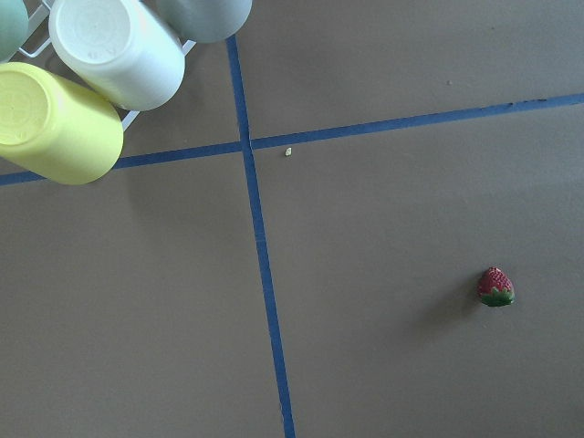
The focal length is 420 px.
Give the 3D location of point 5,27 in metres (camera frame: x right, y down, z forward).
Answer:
(-0.209, -0.141, 0.307)

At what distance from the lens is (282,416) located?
1.320ft

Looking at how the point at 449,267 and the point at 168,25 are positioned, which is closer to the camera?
the point at 168,25

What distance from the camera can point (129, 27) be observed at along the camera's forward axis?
0.248 meters

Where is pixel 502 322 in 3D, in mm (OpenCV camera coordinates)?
(204, 98, 413)

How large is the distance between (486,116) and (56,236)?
0.428 meters

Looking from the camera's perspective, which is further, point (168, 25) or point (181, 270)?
point (181, 270)

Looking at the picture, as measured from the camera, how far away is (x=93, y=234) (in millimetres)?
397

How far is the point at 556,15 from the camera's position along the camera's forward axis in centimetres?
42.1

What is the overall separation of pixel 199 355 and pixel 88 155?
0.211m

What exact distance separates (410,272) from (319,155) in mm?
142

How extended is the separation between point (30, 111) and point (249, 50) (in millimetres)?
221

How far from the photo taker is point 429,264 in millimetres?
411

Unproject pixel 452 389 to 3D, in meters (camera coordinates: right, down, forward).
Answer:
(0.154, 0.162, 0.409)

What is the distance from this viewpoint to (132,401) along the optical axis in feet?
1.300

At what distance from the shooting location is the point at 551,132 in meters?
0.419

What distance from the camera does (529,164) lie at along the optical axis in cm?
41.7

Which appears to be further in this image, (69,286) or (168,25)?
(69,286)

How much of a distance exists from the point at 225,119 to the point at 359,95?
0.430ft

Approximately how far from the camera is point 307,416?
0.403m

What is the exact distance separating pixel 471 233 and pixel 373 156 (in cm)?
12.1
